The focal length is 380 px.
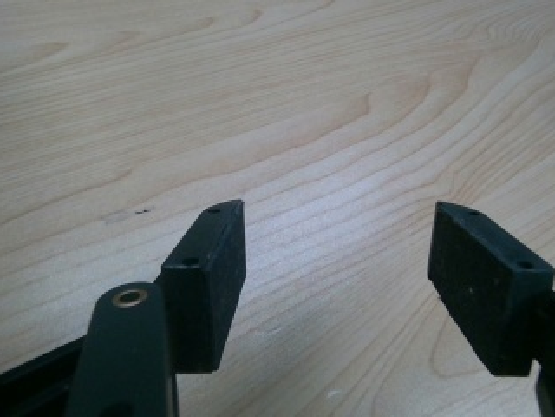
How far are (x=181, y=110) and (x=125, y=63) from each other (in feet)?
0.144

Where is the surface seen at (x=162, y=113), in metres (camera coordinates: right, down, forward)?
(-0.054, -0.045, 0.182)

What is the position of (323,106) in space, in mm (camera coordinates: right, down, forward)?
(25, -55, 202)

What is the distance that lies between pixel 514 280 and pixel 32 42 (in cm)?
23.4

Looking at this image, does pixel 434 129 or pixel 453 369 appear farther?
pixel 434 129

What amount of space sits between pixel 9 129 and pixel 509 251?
0.188m

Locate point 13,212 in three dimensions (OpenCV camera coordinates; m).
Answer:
(-0.096, 0.002, 0.143)

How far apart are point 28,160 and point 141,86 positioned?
6.3 cm

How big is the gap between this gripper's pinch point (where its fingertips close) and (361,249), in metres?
0.046

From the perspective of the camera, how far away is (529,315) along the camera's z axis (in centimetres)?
6.7

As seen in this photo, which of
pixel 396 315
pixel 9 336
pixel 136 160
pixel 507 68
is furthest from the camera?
pixel 507 68

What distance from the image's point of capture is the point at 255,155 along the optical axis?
17.5 centimetres

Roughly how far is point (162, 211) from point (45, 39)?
0.125 m

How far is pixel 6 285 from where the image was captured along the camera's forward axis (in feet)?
0.421

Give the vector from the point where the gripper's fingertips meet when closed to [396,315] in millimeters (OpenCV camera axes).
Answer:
(28, 33, 28)

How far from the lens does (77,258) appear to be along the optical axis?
136 millimetres

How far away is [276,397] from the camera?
12.0 cm

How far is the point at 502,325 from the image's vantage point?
0.069m

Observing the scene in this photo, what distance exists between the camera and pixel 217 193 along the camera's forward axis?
0.525ft

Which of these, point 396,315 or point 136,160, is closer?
point 396,315

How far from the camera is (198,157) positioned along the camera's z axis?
0.170 m

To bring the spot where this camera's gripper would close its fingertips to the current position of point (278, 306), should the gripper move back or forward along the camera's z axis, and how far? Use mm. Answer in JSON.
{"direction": "forward", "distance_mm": 24}

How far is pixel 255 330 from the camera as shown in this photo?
13.0cm

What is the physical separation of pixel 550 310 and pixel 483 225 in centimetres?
2.3

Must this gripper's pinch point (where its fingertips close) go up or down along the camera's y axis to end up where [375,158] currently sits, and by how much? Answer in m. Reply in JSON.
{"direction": "up", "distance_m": 0.032}

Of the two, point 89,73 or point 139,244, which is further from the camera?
point 89,73

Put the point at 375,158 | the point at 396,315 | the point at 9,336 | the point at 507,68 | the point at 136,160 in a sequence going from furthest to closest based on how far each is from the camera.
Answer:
the point at 507,68 > the point at 375,158 > the point at 136,160 > the point at 396,315 > the point at 9,336
